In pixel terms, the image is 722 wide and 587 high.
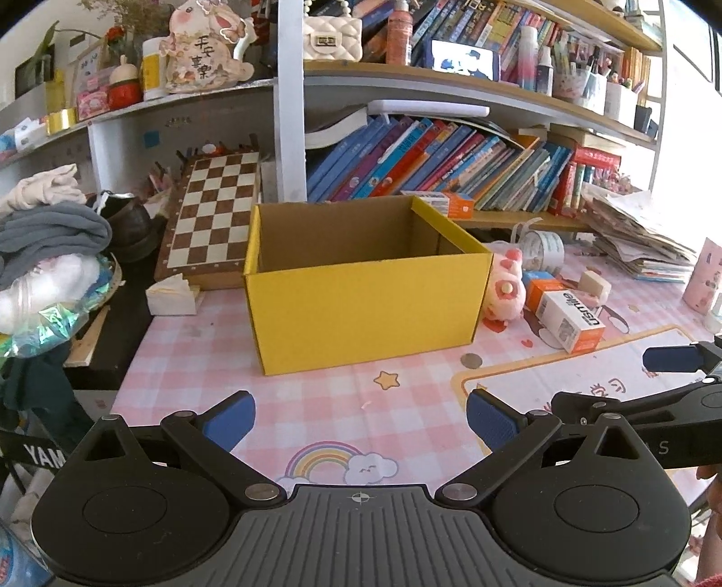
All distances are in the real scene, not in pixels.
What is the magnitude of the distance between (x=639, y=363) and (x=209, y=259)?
637mm

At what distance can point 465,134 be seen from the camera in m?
0.612

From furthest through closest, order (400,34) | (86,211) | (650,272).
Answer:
(650,272) → (400,34) → (86,211)

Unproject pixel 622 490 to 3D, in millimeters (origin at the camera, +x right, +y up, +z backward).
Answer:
(55, -38, -48)

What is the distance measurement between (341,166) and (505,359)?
471mm

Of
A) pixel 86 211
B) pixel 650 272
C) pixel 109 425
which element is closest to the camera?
pixel 109 425

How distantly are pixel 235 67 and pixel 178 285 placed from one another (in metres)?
0.349

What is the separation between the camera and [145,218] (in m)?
0.438

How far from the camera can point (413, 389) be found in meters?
0.330

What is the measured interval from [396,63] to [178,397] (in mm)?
605

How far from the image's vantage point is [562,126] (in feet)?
2.249

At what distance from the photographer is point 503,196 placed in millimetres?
702

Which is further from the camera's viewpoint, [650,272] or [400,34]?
[650,272]

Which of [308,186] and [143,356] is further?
[308,186]

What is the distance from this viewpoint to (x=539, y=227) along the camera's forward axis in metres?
0.689

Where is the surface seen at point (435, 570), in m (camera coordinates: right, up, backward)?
(0.011, -0.040, -0.040)

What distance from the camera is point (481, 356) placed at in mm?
372

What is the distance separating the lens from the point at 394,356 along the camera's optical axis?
1.195 feet

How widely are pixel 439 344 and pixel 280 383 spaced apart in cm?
17.9

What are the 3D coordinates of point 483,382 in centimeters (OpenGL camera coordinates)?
(12.9, -7.5, -33.7)

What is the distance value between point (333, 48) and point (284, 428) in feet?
1.823

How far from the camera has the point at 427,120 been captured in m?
0.588

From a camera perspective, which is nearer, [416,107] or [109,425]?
[109,425]
